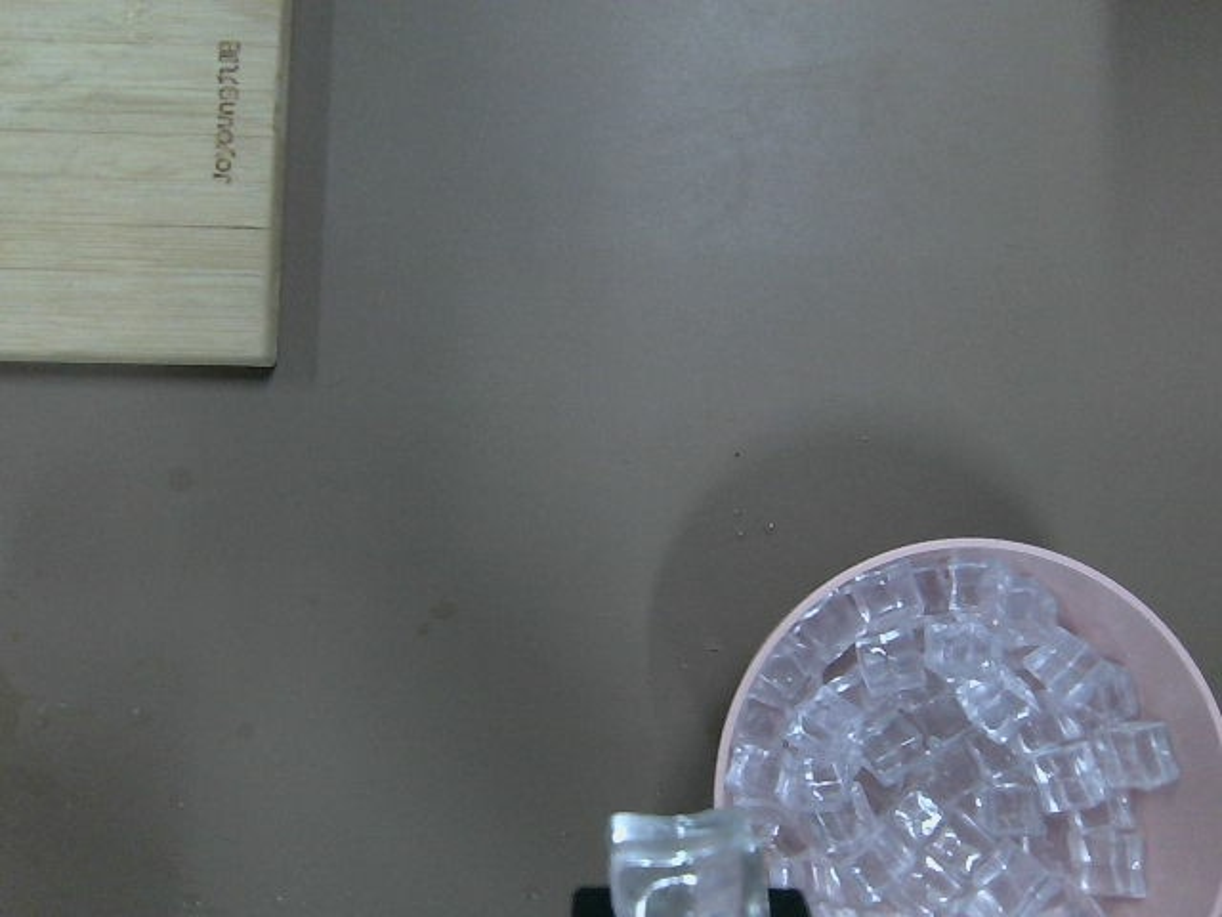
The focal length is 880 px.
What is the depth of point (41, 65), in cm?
42.4
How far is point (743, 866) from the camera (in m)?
0.142
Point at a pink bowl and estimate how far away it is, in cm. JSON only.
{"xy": [1180, 816], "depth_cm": 34.7}
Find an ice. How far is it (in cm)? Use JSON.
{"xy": [1135, 753], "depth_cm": 35.8}
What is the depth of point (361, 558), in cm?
42.7
